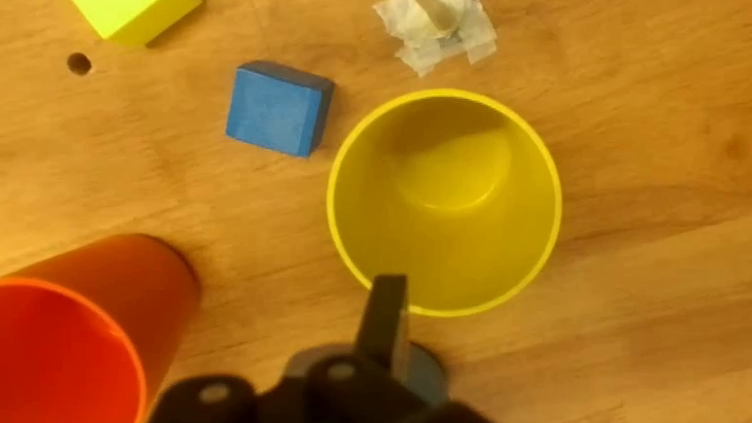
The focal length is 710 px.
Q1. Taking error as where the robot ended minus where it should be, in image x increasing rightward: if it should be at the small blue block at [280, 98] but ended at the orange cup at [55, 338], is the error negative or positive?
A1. negative

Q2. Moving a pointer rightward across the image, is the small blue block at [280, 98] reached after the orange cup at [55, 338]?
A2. yes

